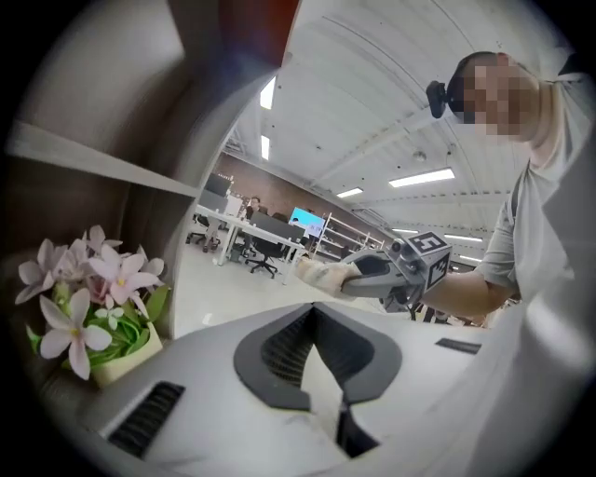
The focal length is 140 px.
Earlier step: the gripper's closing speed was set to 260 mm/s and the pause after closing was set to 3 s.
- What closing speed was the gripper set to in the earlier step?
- The closing speed was set to 260 mm/s.
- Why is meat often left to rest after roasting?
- Resting helps the meat keep more of its juices when it is cut.
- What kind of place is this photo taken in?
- It is a large indoor office or workshop with desks, chairs and ceiling lights.
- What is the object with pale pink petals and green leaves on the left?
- It is a small bunch of pink flowers in a light-coloured pot.
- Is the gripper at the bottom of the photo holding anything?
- No object can be clearly seen held between the dark jaws.
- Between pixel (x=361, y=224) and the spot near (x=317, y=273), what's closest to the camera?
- It looks like the spot near (x=317, y=273) is nearer.
